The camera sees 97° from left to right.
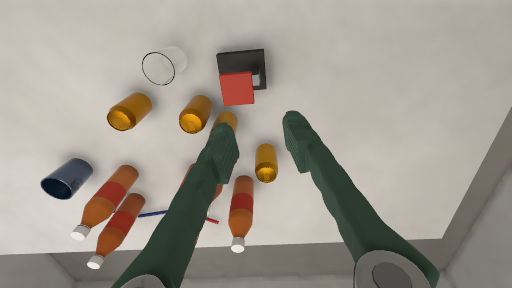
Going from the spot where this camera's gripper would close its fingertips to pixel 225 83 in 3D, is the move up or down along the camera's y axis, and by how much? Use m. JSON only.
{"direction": "up", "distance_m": 0.106}

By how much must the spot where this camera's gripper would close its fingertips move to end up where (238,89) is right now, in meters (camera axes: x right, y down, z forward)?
(-0.036, -0.096, 0.244)

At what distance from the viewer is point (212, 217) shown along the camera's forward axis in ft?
2.749

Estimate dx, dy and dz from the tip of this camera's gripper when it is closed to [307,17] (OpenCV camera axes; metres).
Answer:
(0.110, -0.271, 0.317)

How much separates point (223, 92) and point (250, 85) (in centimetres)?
5.3

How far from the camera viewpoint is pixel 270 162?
57.5 cm

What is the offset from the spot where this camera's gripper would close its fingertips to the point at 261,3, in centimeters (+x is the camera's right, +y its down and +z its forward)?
(0.9, -29.5, 30.5)

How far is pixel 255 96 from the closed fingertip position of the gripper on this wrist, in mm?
430

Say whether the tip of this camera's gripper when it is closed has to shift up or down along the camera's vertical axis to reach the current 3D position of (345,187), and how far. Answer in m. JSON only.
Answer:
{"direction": "down", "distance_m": 0.025}

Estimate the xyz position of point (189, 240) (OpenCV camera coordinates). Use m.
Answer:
(-0.031, 0.045, 0.104)

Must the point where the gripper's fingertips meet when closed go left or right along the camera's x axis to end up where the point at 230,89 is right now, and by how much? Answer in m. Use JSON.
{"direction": "left", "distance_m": 0.051}

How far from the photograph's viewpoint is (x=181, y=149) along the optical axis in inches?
26.86

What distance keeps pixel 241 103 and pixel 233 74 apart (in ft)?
0.185

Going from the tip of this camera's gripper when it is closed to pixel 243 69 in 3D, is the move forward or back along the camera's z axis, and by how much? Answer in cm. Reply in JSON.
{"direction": "forward", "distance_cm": 35.0}

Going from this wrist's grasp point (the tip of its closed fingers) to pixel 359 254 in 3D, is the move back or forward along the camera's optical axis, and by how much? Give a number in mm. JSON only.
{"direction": "back", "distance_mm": 96}

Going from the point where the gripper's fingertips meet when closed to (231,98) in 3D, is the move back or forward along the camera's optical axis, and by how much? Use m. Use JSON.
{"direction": "forward", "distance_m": 0.254}

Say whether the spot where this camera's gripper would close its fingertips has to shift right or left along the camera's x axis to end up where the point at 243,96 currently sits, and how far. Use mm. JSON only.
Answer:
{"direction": "left", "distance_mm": 27}

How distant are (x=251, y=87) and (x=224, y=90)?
51 mm

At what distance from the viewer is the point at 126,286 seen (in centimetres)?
7.4

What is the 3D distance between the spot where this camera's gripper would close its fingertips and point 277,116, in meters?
0.451
